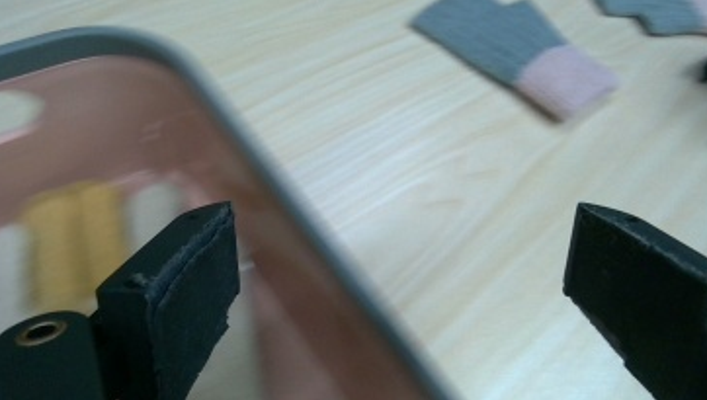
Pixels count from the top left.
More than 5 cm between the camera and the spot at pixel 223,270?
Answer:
yes
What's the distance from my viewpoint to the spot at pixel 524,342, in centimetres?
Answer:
~22.9 cm
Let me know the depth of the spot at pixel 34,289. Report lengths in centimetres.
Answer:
~16.6 cm
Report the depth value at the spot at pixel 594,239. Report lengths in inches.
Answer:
~3.2 in
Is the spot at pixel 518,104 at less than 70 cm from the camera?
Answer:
yes
